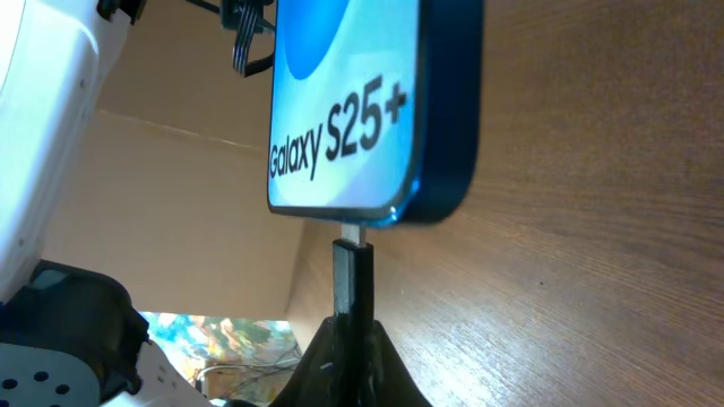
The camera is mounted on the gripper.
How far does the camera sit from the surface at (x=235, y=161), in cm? 80.2
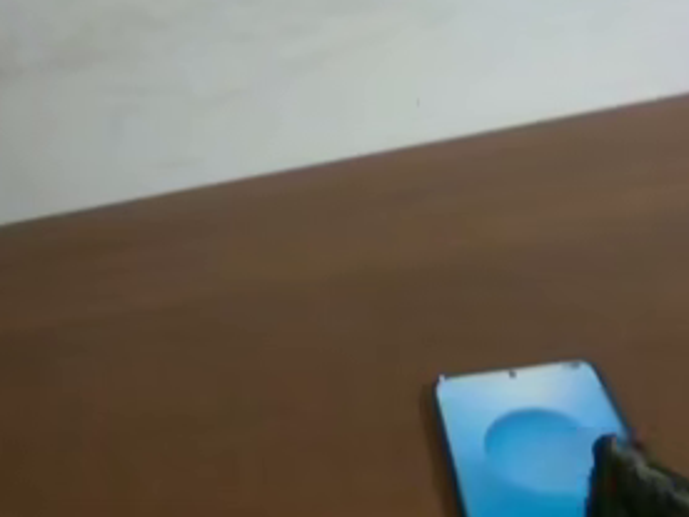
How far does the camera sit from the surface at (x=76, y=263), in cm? 54.8
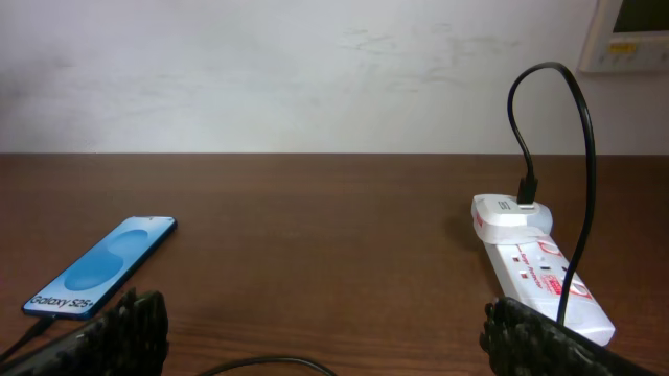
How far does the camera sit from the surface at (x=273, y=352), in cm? 27.6
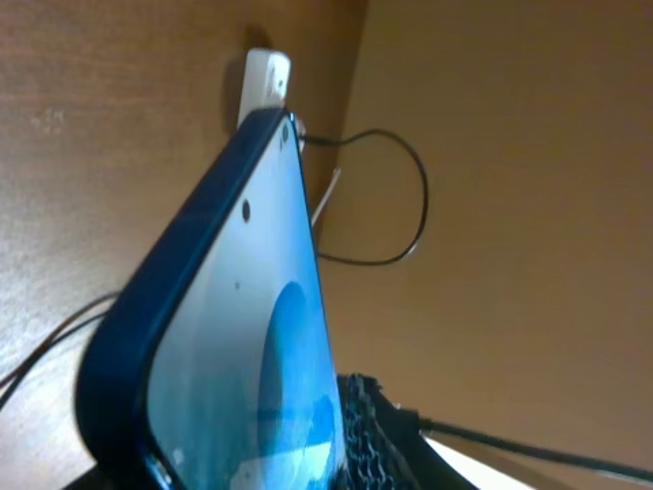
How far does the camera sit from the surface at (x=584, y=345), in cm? 75.3
